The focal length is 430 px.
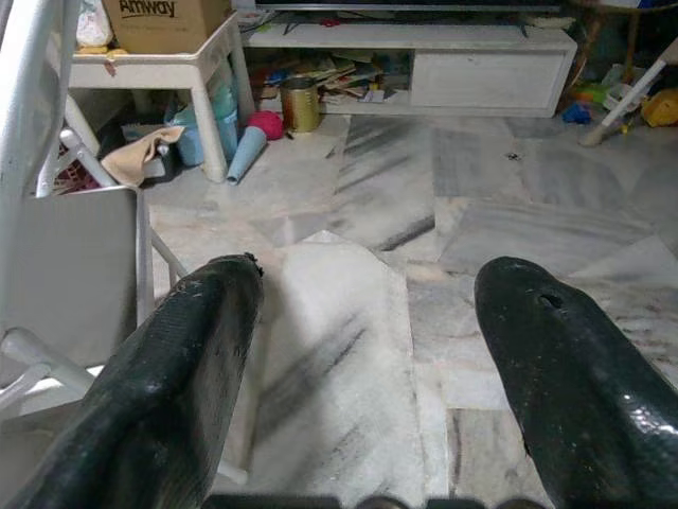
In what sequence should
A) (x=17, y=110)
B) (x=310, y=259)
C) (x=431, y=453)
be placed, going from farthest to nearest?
(x=310, y=259), (x=431, y=453), (x=17, y=110)

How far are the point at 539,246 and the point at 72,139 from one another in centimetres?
104.8

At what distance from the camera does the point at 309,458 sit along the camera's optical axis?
2.482 ft

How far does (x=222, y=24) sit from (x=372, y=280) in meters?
0.915

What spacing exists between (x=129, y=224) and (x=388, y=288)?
59.6 centimetres

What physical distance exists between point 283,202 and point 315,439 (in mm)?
717

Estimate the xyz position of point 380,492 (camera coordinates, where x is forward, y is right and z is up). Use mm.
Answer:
(713, 62, -395)

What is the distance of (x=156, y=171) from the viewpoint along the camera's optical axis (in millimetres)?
1324

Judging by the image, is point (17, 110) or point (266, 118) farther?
point (266, 118)

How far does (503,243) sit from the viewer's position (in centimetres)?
114.0

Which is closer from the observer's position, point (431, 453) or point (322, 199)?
point (431, 453)

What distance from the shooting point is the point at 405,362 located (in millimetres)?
889

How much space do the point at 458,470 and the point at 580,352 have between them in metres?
0.777

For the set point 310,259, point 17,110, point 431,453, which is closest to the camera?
point 17,110

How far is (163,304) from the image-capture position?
2.71 inches

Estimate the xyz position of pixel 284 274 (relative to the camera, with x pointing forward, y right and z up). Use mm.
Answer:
(1072, -145, -51)

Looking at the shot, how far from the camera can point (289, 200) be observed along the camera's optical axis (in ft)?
4.241

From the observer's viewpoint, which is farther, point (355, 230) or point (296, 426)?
point (355, 230)

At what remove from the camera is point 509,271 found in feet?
0.293

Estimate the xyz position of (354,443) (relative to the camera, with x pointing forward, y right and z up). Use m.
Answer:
(0.773, 0.020, -0.340)

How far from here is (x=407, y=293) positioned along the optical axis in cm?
101.9

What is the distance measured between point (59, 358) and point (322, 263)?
732 mm

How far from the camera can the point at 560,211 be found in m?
1.234
